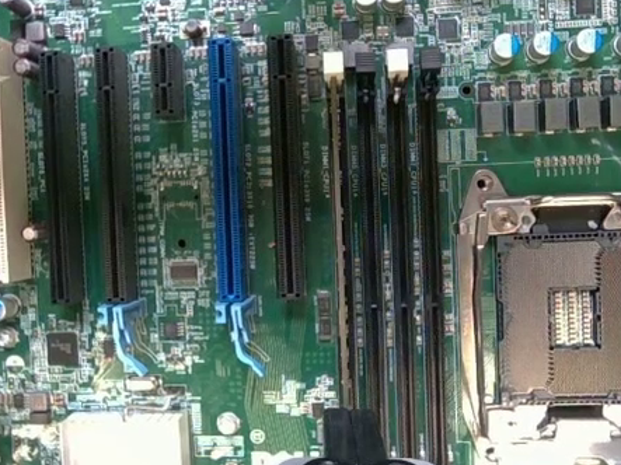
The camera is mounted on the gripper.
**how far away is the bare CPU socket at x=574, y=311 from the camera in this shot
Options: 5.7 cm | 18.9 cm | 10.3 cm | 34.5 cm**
18.9 cm

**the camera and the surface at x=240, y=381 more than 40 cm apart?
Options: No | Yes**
No

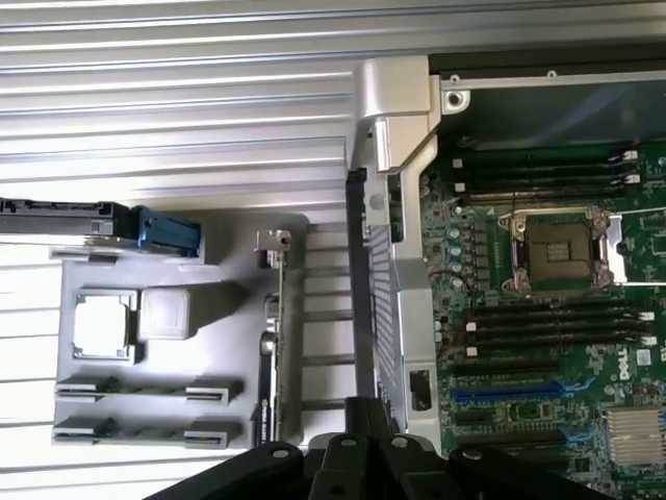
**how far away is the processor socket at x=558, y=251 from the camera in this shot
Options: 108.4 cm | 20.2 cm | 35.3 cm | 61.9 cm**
35.3 cm

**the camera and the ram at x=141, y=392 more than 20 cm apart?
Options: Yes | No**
Yes

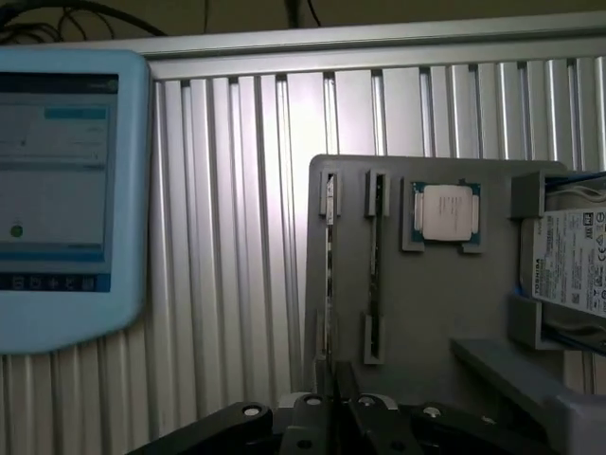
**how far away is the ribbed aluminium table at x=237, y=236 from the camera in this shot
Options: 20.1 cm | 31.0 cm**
31.0 cm

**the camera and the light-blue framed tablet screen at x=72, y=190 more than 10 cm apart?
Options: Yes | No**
Yes

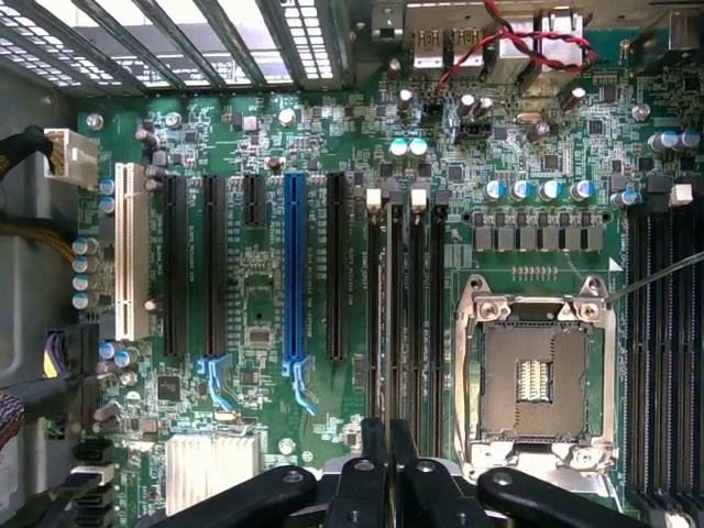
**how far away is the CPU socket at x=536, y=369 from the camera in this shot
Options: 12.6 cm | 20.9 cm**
20.9 cm

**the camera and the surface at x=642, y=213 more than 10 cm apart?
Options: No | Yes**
Yes

